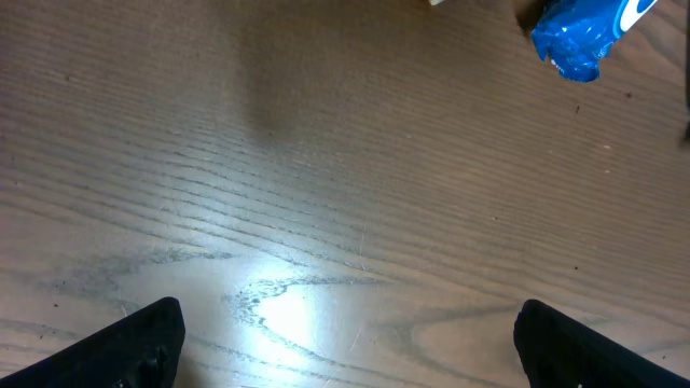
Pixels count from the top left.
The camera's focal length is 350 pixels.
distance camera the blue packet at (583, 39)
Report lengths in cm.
Estimated at 18.7 cm.

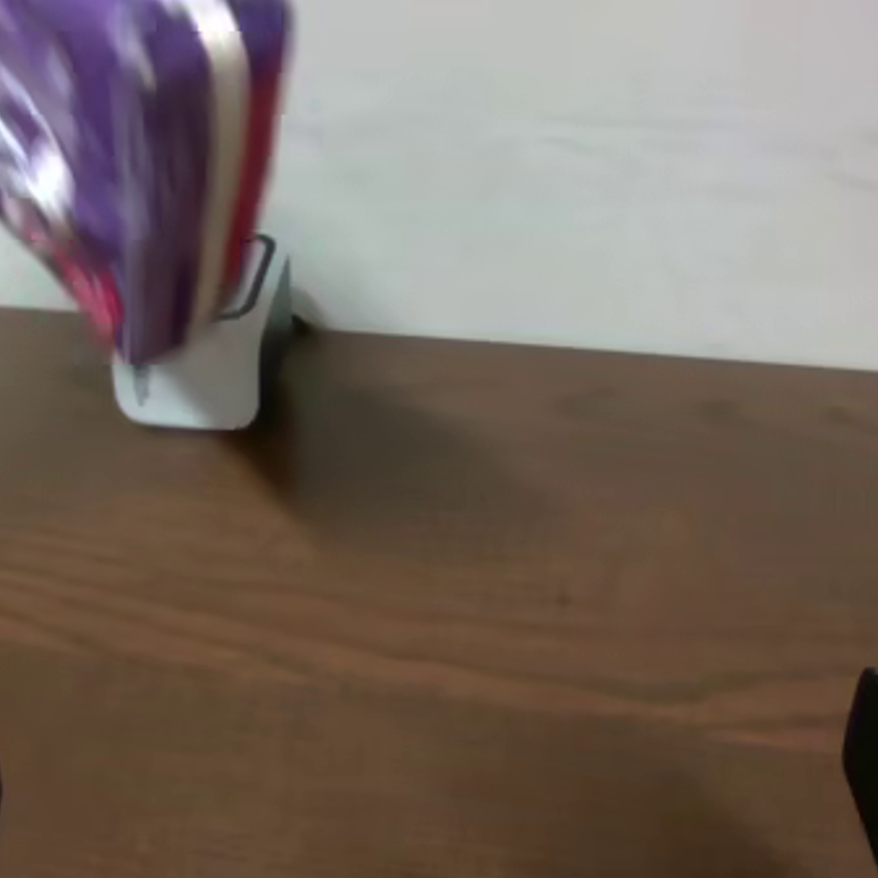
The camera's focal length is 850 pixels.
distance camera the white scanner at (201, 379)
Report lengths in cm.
Estimated at 47.5 cm.

